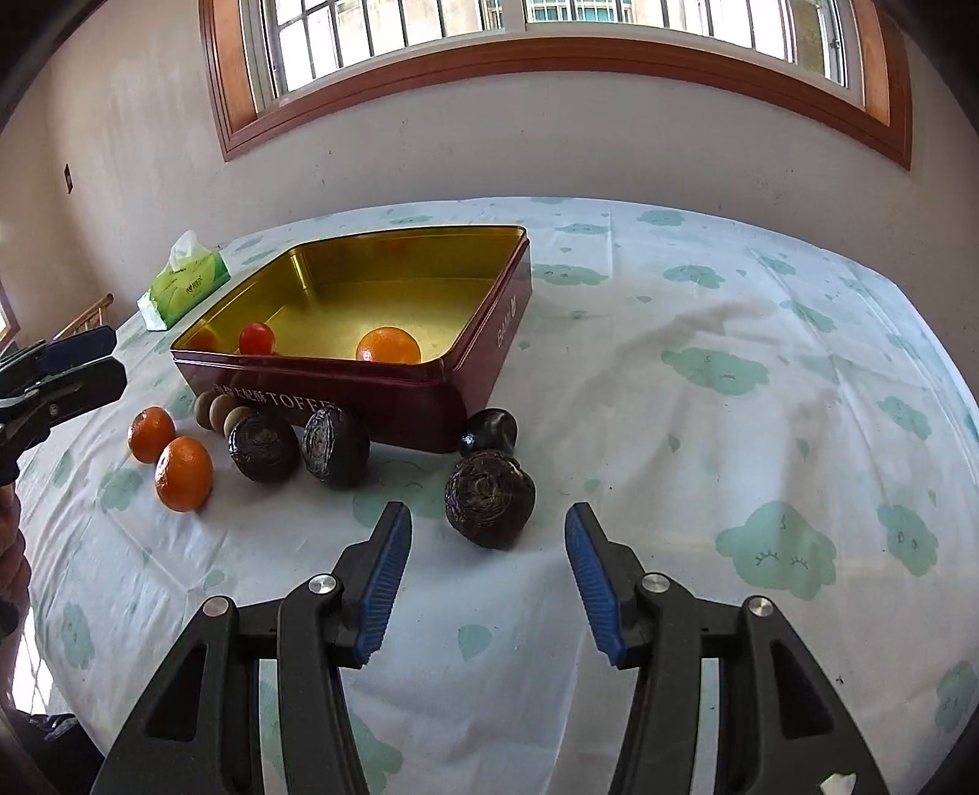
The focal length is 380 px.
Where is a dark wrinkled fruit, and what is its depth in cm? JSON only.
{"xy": [491, 495], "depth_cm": 13.5}
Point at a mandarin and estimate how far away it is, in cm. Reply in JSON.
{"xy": [185, 470], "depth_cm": 14.9}
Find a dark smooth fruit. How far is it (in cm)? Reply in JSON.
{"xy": [263, 445], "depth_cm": 16.5}
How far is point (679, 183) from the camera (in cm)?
48.3
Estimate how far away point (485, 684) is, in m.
0.103
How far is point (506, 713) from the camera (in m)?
0.095
